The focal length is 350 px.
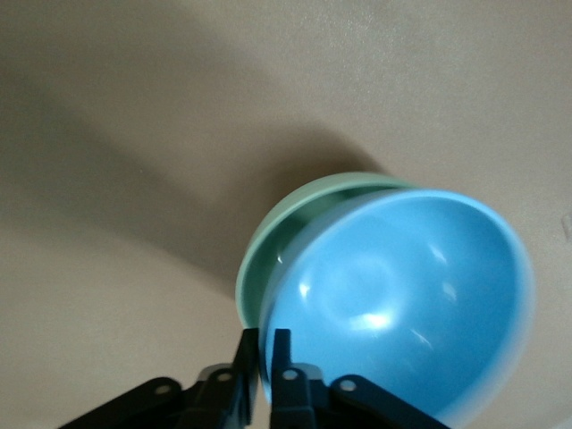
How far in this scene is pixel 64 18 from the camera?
161 mm

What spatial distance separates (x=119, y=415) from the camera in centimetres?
9.7

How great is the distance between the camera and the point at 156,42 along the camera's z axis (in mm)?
170

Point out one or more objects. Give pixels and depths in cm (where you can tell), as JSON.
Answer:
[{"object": "green bowl", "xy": [268, 238]}, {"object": "blue bowl", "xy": [398, 305], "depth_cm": 18.9}]

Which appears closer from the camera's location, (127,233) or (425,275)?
(425,275)

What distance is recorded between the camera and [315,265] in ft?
0.61

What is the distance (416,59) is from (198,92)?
0.12 m

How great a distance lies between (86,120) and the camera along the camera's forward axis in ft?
0.60

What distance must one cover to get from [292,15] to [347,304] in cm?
15.3

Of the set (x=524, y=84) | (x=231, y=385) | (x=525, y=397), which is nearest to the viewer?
(x=231, y=385)

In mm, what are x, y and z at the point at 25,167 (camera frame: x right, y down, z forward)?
(-146, -28, 190)

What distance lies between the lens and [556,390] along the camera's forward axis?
0.38 metres

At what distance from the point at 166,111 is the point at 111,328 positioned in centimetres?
16.6

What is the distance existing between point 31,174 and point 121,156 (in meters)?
0.05

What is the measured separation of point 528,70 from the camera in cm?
20.2

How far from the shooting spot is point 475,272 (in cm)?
17.1

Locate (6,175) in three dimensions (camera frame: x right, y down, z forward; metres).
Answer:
(-0.157, -0.024, 0.191)

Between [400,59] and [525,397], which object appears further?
[525,397]
